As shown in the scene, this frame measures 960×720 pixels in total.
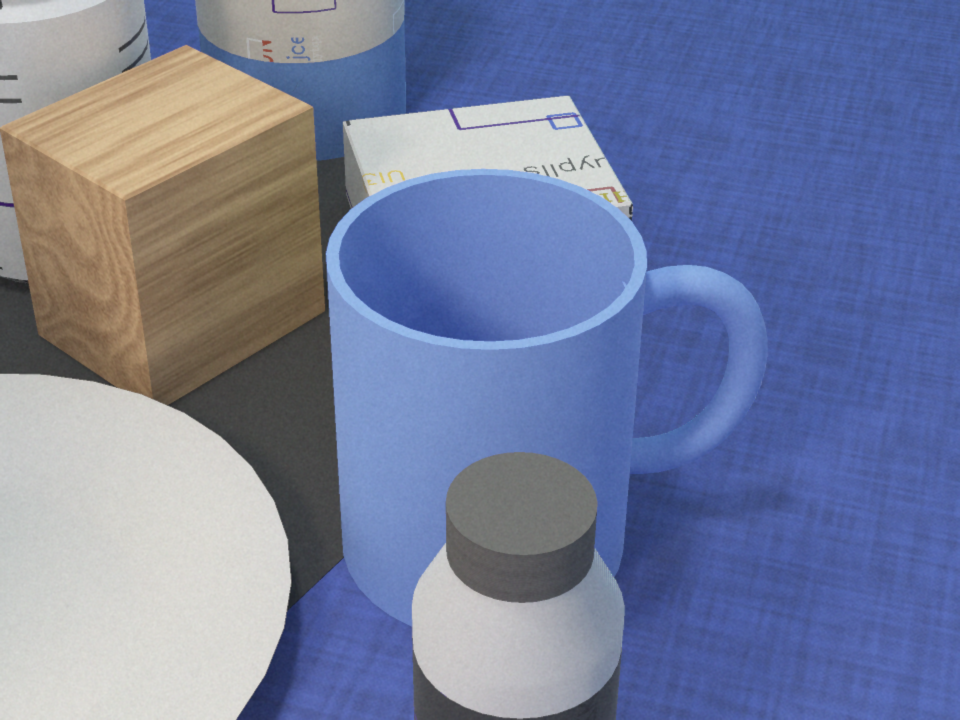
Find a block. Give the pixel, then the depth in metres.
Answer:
(168,221), 0.473 metres

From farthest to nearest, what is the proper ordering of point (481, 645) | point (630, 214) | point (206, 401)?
point (630, 214) > point (206, 401) > point (481, 645)

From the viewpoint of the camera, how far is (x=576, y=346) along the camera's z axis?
38.2 cm

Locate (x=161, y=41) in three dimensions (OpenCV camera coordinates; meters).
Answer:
(-0.130, -0.130, 0.693)

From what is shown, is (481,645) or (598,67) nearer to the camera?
(481,645)

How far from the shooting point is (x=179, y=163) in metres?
0.471

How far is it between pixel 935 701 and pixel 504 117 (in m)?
0.257

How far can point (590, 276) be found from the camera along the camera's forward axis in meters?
0.437

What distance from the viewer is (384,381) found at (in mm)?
391

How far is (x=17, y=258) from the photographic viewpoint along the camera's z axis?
542mm

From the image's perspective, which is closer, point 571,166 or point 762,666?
point 762,666

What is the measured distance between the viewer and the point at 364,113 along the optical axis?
0.616 metres

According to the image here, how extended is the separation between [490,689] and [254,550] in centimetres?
11.9

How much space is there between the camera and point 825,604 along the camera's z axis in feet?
1.458

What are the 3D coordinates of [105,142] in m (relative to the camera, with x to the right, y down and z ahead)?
(-0.106, -0.062, 0.479)

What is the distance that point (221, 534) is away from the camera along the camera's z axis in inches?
17.50

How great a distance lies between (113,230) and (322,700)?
14.5 cm

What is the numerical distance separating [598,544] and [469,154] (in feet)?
0.588
